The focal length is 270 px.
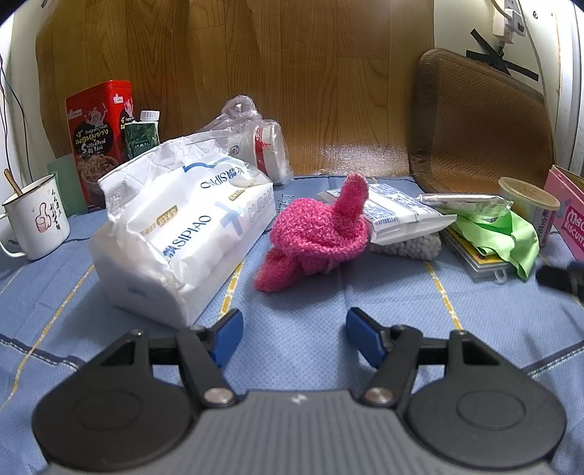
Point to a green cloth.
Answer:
[507, 234]

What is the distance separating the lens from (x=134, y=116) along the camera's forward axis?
0.369 metres

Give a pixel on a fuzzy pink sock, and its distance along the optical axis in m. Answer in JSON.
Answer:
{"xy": [318, 234], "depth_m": 0.165}

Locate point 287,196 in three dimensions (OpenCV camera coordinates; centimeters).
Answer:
(-1.3, -6.5, 32.5)

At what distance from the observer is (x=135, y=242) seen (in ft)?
0.422

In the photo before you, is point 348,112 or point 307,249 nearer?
point 307,249

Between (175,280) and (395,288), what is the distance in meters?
0.143

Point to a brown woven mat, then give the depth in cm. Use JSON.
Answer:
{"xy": [482, 124], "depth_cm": 36.2}

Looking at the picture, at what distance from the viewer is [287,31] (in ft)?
1.046

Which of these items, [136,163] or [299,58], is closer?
[136,163]

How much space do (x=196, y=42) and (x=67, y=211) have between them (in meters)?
0.340

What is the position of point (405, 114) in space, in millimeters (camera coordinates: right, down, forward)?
(184, -233, 399)

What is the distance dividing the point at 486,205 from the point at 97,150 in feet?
1.511

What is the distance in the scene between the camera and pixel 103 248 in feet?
0.439

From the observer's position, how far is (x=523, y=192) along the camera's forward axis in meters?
0.220

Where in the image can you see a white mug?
(35, 219)

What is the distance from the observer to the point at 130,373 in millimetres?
60

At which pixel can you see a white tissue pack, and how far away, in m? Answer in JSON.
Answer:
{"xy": [183, 234], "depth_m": 0.156}

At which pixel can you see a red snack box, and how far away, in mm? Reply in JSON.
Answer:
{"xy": [99, 139], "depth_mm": 273}

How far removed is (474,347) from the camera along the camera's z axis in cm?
7.2

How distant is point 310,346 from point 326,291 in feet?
0.152

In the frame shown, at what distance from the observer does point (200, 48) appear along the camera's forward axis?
32.1 cm

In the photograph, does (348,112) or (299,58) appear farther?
(348,112)
